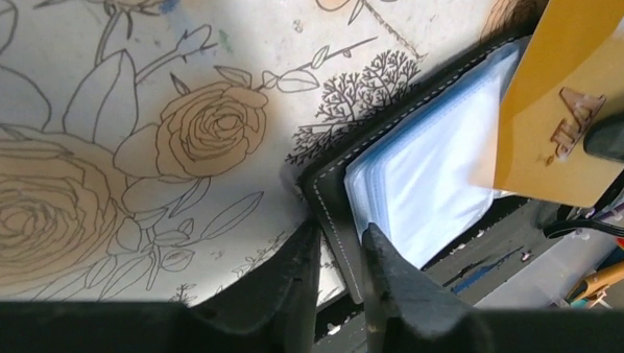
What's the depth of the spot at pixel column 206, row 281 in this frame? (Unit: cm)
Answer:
14 cm
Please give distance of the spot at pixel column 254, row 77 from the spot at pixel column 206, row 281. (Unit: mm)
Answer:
69 mm
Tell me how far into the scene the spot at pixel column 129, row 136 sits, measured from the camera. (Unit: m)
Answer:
0.09 m
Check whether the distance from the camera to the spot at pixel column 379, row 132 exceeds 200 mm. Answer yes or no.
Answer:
no
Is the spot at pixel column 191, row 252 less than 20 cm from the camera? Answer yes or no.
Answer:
yes
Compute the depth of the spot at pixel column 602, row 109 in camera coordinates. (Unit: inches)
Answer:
6 in
